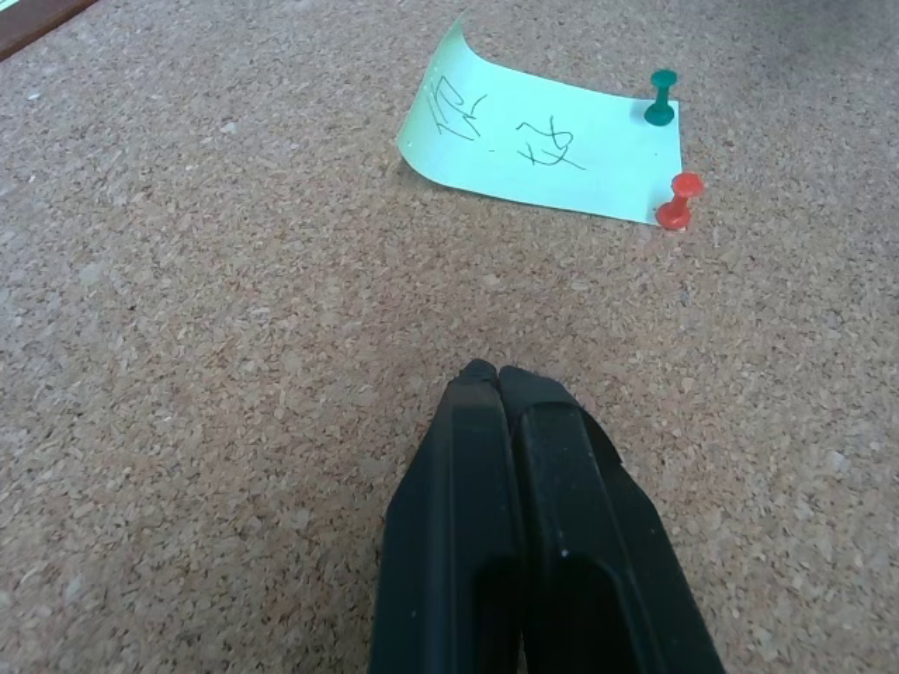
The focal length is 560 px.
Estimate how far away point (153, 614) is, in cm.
8.6
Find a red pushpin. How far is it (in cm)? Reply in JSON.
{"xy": [679, 202], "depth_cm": 12.8}
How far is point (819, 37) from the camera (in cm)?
17.9
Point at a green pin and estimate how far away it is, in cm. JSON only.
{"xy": [662, 96], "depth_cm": 14.9}
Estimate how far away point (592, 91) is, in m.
0.161
